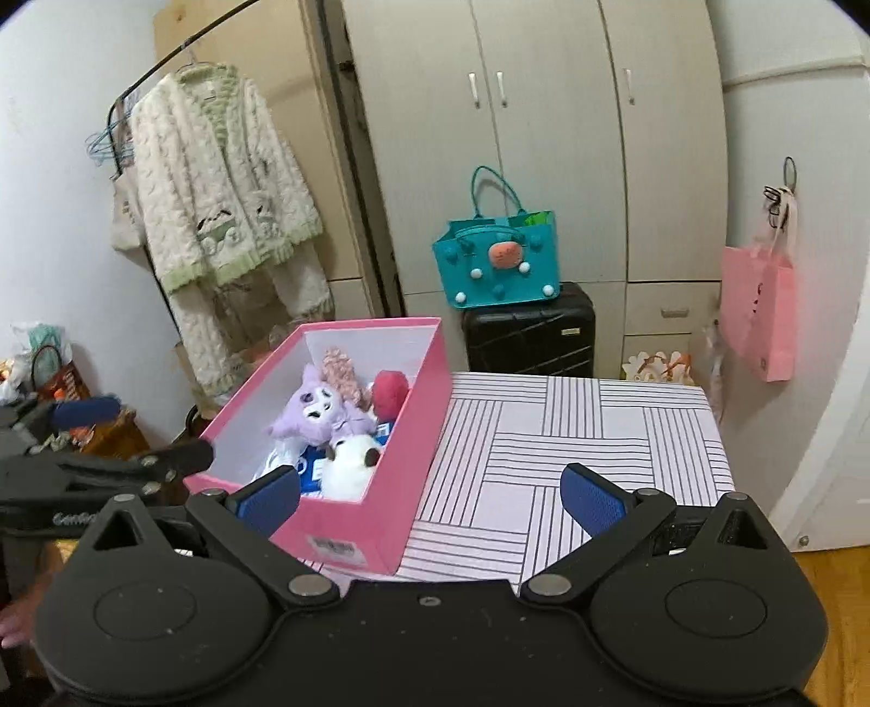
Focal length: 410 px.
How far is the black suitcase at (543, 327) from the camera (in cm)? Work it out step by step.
True size: about 34.3 cm
Edges: (461, 323), (594, 330)
Size in the image = sqrt((594 - 461)^2 + (330 - 323)^2) = 133 px
Distance = focal length * true size / size in the image = 410 * 34.3 / 133 = 105.7 cm
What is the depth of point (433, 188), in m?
1.033
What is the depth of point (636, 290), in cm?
108.9
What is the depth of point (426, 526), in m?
0.363
